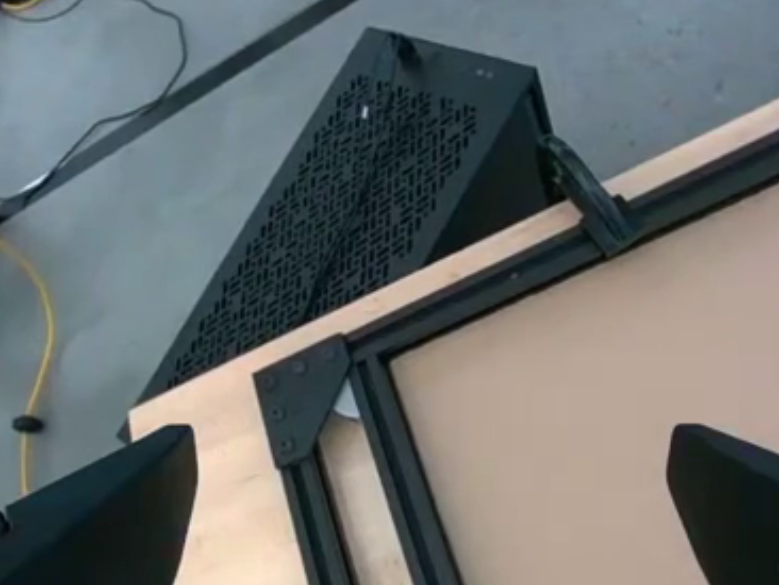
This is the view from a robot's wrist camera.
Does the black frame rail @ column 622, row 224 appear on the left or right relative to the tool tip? right
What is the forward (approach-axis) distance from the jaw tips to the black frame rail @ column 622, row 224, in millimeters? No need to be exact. approximately 242 mm
